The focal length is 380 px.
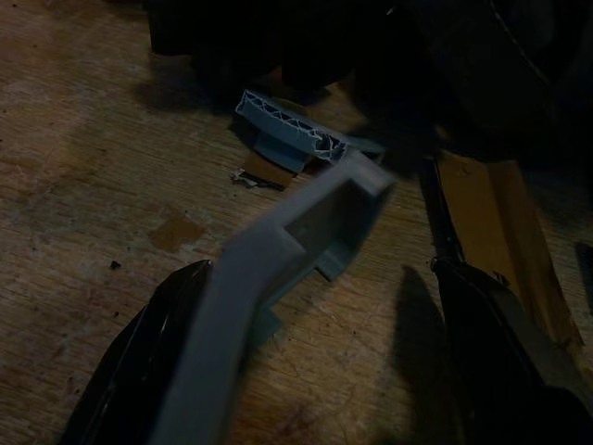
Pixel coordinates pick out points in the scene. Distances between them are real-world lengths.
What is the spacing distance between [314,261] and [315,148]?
4.4 cm

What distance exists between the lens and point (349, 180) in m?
0.099

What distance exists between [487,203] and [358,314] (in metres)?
0.062

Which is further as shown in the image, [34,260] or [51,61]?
[51,61]

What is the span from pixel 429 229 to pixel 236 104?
87 mm

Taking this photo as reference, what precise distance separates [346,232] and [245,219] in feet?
0.121

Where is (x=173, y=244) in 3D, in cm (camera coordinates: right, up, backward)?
(-3.8, -0.8, -11.7)

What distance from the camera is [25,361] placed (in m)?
0.093

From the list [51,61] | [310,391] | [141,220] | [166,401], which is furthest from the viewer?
[51,61]

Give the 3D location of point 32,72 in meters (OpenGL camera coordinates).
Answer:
(-0.110, 0.060, -0.158)

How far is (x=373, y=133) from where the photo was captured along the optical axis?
152 millimetres

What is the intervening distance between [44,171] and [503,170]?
0.158m

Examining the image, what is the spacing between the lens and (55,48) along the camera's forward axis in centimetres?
16.8

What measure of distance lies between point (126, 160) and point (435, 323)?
0.375 feet

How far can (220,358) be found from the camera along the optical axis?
0.222 ft

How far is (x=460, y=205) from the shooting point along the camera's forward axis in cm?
12.5

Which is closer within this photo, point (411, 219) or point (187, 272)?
point (187, 272)

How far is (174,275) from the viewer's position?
0.237 feet

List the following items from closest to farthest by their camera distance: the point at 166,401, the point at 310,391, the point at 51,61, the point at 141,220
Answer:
the point at 166,401
the point at 310,391
the point at 141,220
the point at 51,61

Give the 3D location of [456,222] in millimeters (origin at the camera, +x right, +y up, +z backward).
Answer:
(50, -2, -120)

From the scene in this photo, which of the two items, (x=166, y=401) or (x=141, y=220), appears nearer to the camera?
(x=166, y=401)

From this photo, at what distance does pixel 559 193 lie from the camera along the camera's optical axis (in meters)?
0.144

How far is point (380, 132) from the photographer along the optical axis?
0.502ft
